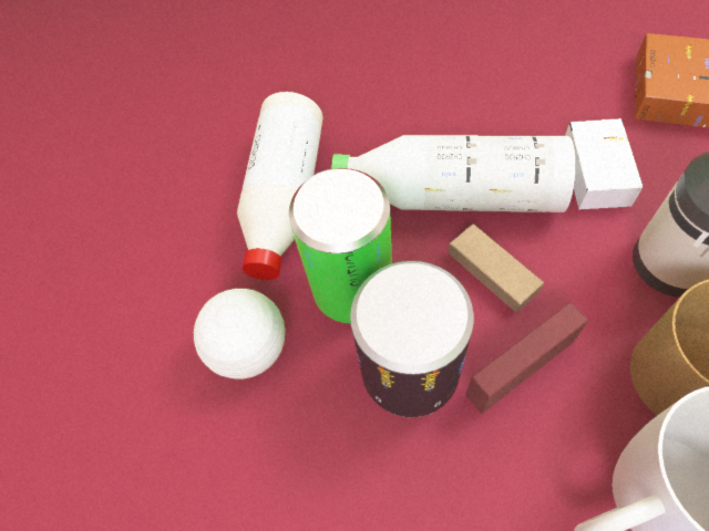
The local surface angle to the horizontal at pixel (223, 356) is 53 deg.
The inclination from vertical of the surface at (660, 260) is 0 deg.
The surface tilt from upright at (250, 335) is 52 deg.
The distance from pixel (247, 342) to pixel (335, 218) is 4.3in.
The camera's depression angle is 61 deg.
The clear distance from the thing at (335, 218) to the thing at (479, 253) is 2.1in.
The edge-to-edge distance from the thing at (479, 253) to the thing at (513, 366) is 1.0in.
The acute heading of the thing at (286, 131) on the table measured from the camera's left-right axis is 84 deg.
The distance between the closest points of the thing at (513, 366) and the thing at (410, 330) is 0.3in.
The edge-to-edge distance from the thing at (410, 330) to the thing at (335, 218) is 0.5in.
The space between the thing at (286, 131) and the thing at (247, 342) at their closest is 0.9in.
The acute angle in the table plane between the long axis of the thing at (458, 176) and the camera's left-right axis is 4 deg.
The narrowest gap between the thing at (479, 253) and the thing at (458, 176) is 0.5in.
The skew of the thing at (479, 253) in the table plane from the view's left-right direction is 49 deg.
